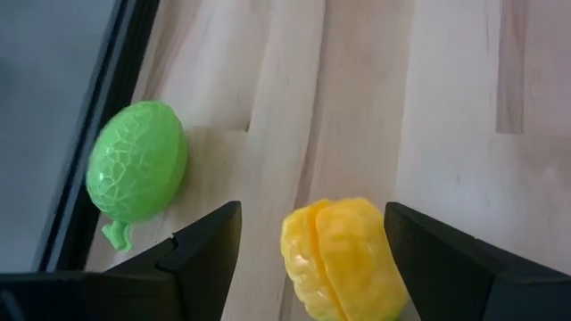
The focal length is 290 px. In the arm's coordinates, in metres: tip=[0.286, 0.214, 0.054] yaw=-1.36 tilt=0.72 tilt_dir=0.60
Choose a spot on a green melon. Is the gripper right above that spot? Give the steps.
Green melon: pixel (136, 162)
Where the gripper would land: (318, 215)
Error right in the image ≈ -0.089 m
Error up in the image ≈ 0.028 m
Image right, in the arm's axes = (cos(yaw), sin(yaw)) = (cos(-1.36), sin(-1.36)) = (0.209, -0.978)
Image up, in the arm's axes = (-sin(yaw), cos(yaw)) = (0.978, 0.209)
Move = error right × image right + error up × image up = -0.089 × (0.209, -0.978) + 0.028 × (0.978, 0.209) = (0.009, 0.093) m
Target = tip + move = (0.286, 0.214) + (0.009, 0.093) = (0.295, 0.307) m
Distance to move = √(0.009² + 0.093²) = 0.093 m
Lined up (within 0.02 m)? 0.093 ≥ 0.02, so no
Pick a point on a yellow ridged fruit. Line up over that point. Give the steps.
Yellow ridged fruit: pixel (343, 259)
Where the gripper would land: (318, 215)
Error right in the image ≈ 0.009 m
Error up in the image ≈ -0.017 m
Image right, in the arm's axes = (cos(yaw), sin(yaw)) = (cos(-1.36), sin(-1.36)) = (0.209, -0.978)
Image up, in the arm's axes = (-sin(yaw), cos(yaw)) = (0.978, 0.209)
Move = error right × image right + error up × image up = 0.009 × (0.209, -0.978) + (-0.017) × (0.978, 0.209) = (-0.015, -0.012) m
Target = tip + move = (0.286, 0.214) + (-0.015, -0.012) = (0.271, 0.202) m
Distance to move = √((-0.015)² + (-0.012)²) = 0.019 m
Lined up to begin with (within 0.02 m)? 0.019 < 0.02, so yes
